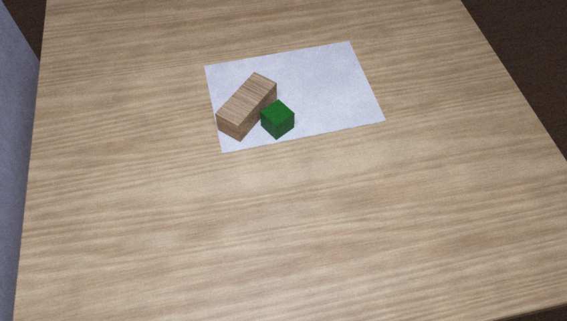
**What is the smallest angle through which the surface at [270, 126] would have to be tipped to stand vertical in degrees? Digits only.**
1

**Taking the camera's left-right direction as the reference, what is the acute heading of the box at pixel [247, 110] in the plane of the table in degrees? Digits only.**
57

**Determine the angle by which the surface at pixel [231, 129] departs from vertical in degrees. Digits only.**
0

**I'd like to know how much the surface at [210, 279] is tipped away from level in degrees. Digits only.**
0

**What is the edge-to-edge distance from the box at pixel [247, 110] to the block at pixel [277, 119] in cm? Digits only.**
0.9

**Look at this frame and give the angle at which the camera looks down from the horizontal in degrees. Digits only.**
57

